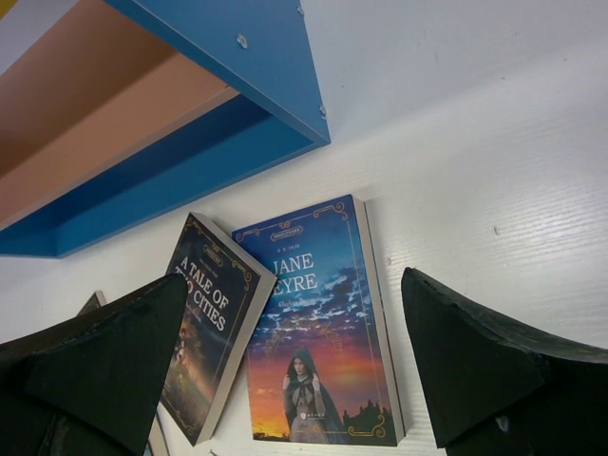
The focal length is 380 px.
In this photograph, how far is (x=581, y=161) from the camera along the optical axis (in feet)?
0.873

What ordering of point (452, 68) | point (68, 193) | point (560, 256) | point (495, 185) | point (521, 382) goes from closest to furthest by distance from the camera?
point (521, 382) → point (560, 256) → point (495, 185) → point (452, 68) → point (68, 193)

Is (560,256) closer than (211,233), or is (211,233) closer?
(560,256)

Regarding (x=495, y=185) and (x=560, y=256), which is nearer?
(x=560, y=256)

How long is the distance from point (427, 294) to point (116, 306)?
0.303ft

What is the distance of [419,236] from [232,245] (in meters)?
0.176

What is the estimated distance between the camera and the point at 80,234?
1.839 ft

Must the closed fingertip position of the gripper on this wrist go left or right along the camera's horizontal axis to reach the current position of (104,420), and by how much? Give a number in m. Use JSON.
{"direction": "left", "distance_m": 0.043}

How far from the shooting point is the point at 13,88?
0.447 meters

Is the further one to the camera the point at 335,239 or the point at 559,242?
the point at 335,239

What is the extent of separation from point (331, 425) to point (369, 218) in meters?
0.178

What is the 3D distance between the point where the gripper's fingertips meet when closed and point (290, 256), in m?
0.199

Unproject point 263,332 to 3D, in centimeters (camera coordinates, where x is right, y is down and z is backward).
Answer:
(-4.0, 9.7, -35.5)

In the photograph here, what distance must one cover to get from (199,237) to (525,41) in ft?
1.127

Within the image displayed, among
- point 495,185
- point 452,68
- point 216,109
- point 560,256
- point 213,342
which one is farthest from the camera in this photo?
point 216,109

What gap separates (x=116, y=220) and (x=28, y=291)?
0.876ft

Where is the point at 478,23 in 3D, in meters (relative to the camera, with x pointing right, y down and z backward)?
(0.149, -0.178, -0.320)

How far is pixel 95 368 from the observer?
0.085 metres

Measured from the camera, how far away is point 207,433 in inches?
15.35

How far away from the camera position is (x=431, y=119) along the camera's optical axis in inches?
12.91

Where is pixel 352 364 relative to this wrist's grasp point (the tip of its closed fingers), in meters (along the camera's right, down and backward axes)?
(0.043, 0.090, -0.155)

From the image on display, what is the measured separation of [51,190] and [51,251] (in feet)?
0.835

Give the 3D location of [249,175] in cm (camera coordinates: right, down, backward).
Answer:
(-6.3, -6.2, -42.1)

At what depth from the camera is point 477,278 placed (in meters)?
0.289

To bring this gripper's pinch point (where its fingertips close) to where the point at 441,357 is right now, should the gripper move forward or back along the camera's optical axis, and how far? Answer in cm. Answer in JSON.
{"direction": "back", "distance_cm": 4.2}

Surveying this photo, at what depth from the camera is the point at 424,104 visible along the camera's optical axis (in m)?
0.333

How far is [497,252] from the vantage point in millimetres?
285
